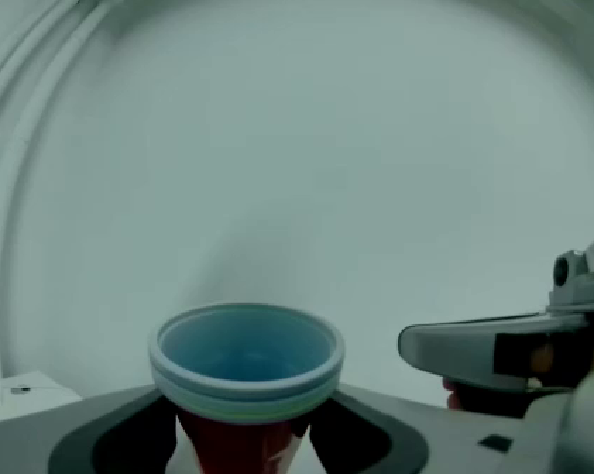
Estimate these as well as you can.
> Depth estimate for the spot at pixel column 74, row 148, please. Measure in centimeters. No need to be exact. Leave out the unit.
60
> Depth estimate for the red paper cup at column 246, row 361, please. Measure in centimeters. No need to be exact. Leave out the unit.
10
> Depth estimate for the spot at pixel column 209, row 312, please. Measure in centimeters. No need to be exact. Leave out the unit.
10
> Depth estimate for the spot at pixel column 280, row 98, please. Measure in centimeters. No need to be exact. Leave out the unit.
61
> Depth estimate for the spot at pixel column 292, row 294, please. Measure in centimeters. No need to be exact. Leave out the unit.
47
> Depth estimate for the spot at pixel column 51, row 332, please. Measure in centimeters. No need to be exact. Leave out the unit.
41
